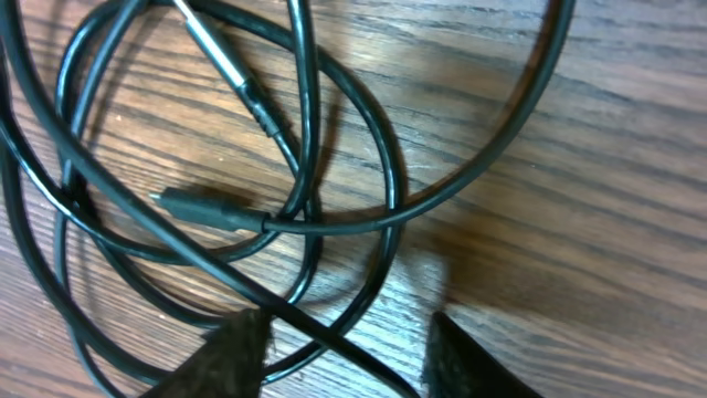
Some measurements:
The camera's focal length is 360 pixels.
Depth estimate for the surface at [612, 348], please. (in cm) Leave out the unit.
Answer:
9.6
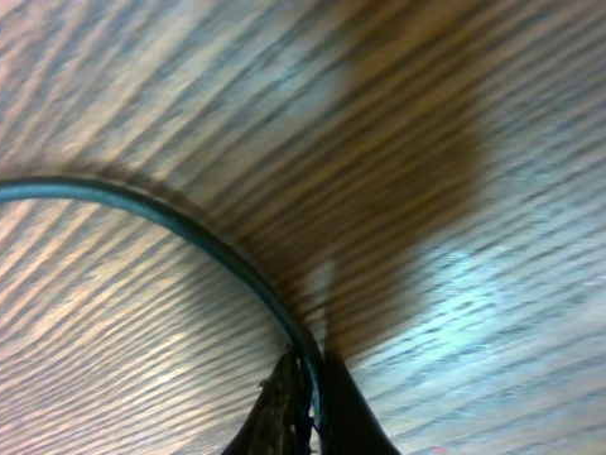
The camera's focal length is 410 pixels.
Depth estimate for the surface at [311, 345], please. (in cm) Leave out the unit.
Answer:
9.0
